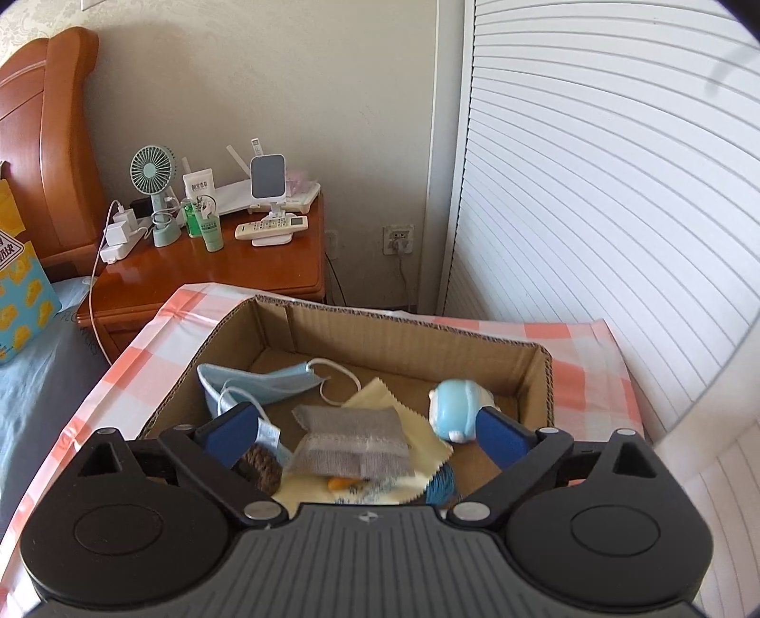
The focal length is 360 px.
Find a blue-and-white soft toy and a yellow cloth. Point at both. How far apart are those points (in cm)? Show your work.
Blue-and-white soft toy: at (455, 409), depth: about 23.3 cm
Yellow cloth: at (417, 423), depth: about 26.8 cm
Offset in the image plane: about 2.9 cm
Depth offset = 26.8 - 23.3 = 3.5 cm
Straight-line distance = sqrt(offset in the image plane^2 + depth offset^2) = sqrt(2.9^2 + 3.5^2) = 4.5 cm
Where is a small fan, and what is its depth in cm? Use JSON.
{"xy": [154, 189], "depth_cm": 58.2}
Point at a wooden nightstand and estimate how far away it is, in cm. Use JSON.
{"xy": [228, 271], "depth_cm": 56.2}
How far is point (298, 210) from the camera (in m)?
0.68
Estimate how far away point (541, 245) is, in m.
0.50
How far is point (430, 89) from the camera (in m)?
0.69
